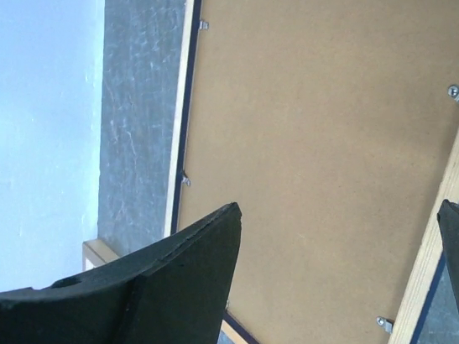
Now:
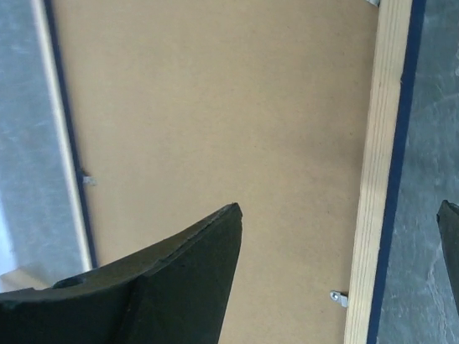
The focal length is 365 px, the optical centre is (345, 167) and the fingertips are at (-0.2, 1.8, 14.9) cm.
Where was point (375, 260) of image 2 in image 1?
[423, 297]
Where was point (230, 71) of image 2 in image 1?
[331, 125]
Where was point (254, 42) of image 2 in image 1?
[357, 108]
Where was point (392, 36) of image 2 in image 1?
out of view
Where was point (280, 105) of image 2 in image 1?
[368, 159]
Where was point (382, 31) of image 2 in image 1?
out of view
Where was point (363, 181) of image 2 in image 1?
[426, 235]
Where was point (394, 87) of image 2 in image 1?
out of view
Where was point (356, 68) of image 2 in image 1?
[436, 146]
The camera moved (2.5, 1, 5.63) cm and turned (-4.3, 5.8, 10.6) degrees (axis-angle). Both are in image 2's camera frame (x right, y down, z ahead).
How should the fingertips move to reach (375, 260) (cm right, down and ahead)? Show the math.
Same point in image 1: (423, 297)
Lens distortion: small
Without the rotation = (423, 297) rotated by (4.3, -5.8, -10.6) degrees = (403, 252)
Shift in x = 403 - 375 = 28 px
Pixels from centre = 403 - 345 = 58 px
Depth = (focal length · move right - pixels from centre · move ahead) / shift = (365 · 2.5 - 58 · 5.63) / 28 = (912.5 - 326.54) / 28 = 585.96 / 28 = 20.9 cm
Right of the camera = (x - centre x) · depth / focal length = (375 - 345) · 20.9 / 365 = 1.7 cm
Down from the camera = (y - centre y) · depth / focal length = (260 - 167) · 20.9 / 365 = 5.3 cm
Offset = (right, down, depth) - fingertips = (1.7, 5.3, 20.9) - (-0.2, 1.8, 14.9) = (1.9, 3.5, 6.0) cm
Between the fingers? no
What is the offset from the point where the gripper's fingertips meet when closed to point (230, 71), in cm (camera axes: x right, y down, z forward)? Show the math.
Same point in image 1: (331, 125)
Lens distortion: small
Without the rotation = (331, 125) rotated by (4.3, -5.8, -10.6) degrees = (283, 103)
Shift in x = 283 - 230 = 53 px
Pixels from centre = 283 - 345 = -62 px
Depth = (focal length · move right - pixels from centre · move ahead) / shift = (365 · 2.5 - (-62) · 5.63) / 53 = (912.5 - (-349.06)) / 53 = 1261.56 / 53 = 23.8 cm
Right of the camera = (x - centre x) · depth / focal length = (230 - 345) · 23.8 / 365 = -7.5 cm
Down from the camera = (y - centre y) · depth / focal length = (71 - 167) · 23.8 / 365 = -6.3 cm
Offset = (right, down, depth) - fingertips = (-7.5, -6.3, 23.8) - (-0.2, 1.8, 14.9) = (-7.3, -8.1, 8.9) cm
Between the fingers? no
